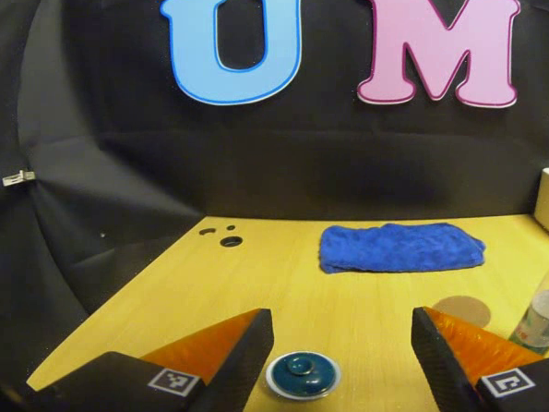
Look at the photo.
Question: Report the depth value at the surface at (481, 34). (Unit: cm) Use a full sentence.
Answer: The surface at (481, 34) has a depth from the camera of 38.3 centimetres.

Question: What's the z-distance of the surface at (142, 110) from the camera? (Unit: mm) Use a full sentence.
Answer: Measured from the camera, the surface at (142, 110) is 643 millimetres away.

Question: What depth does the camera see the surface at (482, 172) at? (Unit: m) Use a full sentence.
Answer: From the lens, the surface at (482, 172) is about 0.557 metres away.

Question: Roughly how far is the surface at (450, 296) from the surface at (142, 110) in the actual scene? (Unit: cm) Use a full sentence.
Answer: As the crow flies, the surface at (450, 296) to the surface at (142, 110) is 79.9 centimetres.

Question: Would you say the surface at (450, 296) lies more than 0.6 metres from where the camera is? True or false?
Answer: False

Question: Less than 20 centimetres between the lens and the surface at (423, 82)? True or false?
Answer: False

